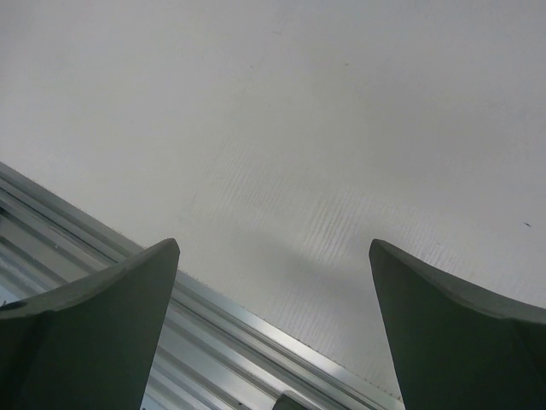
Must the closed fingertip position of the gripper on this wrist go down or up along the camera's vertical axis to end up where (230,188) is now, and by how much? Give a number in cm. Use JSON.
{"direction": "up", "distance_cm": 3.9}

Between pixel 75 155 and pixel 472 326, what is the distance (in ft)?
1.44

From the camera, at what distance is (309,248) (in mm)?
316

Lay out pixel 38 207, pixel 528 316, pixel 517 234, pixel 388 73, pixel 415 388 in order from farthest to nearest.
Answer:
pixel 38 207
pixel 388 73
pixel 517 234
pixel 415 388
pixel 528 316

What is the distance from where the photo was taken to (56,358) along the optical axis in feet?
0.23

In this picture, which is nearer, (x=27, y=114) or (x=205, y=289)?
(x=205, y=289)

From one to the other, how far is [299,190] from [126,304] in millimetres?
239

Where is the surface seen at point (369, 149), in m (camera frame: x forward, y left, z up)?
(0.311, -0.090, 0.057)

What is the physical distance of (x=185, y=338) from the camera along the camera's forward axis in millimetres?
337

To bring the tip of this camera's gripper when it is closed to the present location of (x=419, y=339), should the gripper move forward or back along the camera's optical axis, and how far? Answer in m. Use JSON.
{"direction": "back", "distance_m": 0.050}

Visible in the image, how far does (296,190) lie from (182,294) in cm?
15.9

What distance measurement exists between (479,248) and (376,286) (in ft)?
0.62

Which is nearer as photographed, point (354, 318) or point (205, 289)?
point (354, 318)

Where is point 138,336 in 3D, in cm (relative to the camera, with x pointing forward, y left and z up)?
(10.9, 4.5, -4.2)

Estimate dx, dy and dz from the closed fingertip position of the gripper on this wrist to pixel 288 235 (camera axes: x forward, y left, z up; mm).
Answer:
(173, -16, -7)

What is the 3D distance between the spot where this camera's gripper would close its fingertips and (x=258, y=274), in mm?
183

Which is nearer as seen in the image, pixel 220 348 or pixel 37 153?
pixel 220 348

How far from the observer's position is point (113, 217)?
1.229 feet

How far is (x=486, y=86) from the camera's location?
29.2cm

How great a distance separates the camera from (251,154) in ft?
1.12

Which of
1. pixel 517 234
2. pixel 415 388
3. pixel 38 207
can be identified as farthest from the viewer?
pixel 38 207

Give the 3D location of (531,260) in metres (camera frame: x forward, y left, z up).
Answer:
(0.269, -0.210, -0.042)

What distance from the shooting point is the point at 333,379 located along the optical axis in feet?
0.98

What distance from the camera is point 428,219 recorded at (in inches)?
11.48

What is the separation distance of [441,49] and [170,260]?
30.8 centimetres

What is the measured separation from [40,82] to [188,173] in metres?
0.25

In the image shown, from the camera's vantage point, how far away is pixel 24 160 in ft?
1.37
